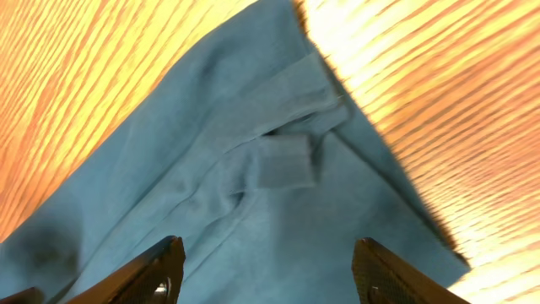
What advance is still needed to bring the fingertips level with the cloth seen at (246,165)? 0.081 m
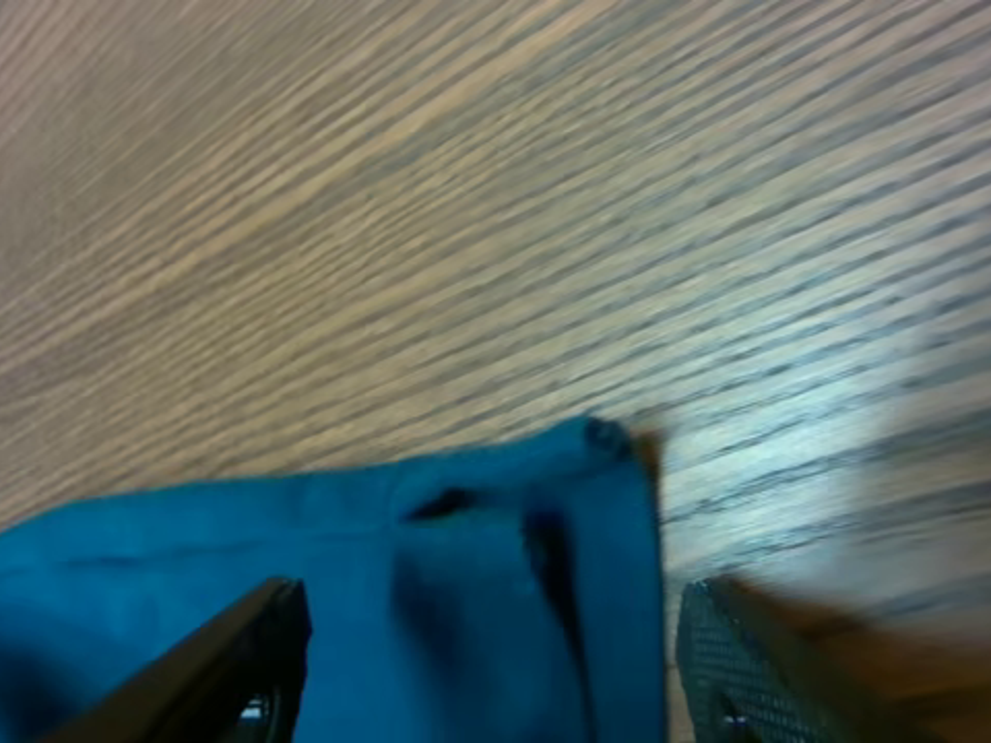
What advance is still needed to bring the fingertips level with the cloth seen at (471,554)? 0.016 m
